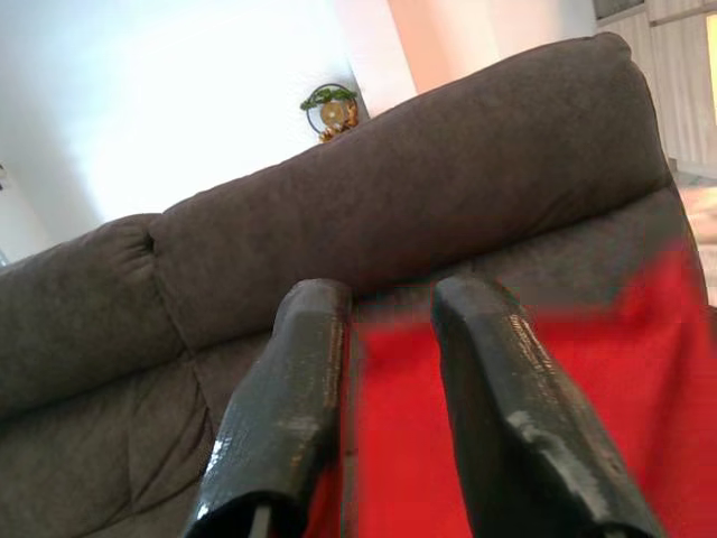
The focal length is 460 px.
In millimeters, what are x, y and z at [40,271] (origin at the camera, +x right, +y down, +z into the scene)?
(-457, 4, 641)

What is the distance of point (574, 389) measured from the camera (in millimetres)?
62

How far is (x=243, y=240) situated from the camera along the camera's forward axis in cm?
58.1

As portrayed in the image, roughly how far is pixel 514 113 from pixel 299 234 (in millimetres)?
288

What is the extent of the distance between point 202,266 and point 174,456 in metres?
0.289

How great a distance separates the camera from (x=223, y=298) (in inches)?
23.84

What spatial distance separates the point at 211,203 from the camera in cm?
60.9

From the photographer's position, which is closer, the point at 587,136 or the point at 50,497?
the point at 587,136

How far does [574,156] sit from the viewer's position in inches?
20.48

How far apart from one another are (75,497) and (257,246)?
46.8 centimetres

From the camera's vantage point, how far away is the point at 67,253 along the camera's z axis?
64.6 centimetres

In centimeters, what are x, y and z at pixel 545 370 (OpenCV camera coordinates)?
(2.5, 1.4, 6.2)

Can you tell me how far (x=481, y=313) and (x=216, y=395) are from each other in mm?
645

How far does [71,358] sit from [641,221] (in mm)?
775

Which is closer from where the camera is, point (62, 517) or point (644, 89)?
point (644, 89)

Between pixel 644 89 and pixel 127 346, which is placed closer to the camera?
pixel 644 89

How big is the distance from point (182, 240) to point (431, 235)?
33.1 centimetres

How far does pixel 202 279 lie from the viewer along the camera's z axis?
1.983 feet

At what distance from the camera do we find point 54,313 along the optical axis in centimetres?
62.7

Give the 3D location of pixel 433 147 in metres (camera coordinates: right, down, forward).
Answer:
(0.081, -0.142, 0.532)

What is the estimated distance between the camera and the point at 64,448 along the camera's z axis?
0.668m
